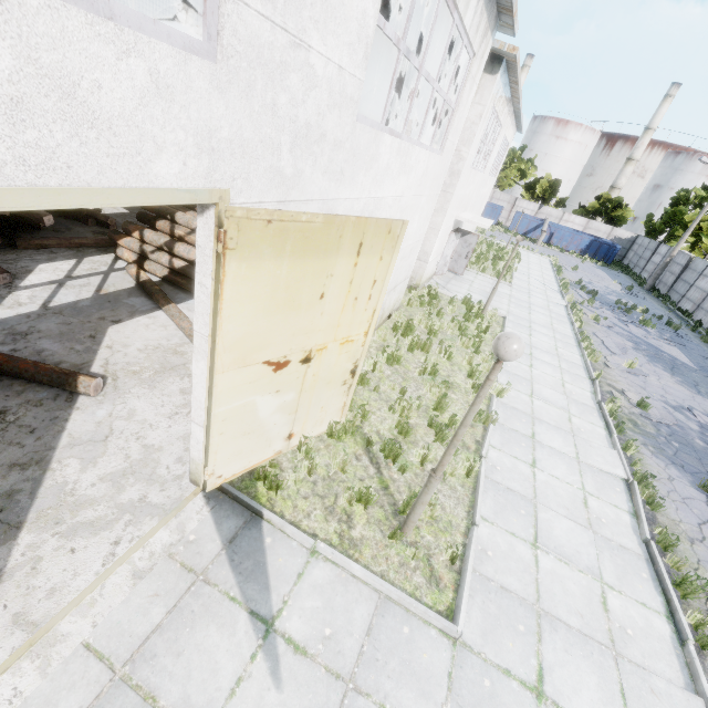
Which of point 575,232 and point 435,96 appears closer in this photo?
point 435,96

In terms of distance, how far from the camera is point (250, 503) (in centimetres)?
493

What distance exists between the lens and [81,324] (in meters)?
7.35

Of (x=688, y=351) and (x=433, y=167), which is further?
(x=688, y=351)

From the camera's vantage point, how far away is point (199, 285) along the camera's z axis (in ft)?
11.4

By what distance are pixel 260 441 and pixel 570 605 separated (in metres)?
5.00

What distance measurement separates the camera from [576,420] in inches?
370

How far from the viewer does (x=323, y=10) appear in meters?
3.23

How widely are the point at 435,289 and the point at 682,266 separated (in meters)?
29.0

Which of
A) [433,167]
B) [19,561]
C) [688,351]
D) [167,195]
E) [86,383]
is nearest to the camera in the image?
[167,195]

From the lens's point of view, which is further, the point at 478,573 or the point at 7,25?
the point at 478,573

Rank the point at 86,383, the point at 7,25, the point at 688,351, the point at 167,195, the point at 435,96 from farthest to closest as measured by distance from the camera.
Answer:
the point at 688,351 > the point at 435,96 > the point at 86,383 > the point at 167,195 > the point at 7,25

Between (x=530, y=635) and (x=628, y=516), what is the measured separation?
152 inches

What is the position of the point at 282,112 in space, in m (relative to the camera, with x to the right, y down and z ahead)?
(-0.67, -2.26, 3.30)

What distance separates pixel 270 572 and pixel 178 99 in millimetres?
4864

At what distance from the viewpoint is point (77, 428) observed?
208 inches

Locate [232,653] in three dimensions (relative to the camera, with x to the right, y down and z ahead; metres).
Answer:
(-1.25, 3.09, 3.66)

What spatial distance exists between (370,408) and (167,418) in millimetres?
3850

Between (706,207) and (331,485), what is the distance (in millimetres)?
38860

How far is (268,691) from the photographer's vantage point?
348cm

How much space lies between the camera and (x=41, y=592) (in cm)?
360

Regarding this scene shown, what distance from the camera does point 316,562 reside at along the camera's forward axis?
15.2 feet

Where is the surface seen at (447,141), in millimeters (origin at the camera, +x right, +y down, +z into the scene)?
(2395, -5456, 9070)
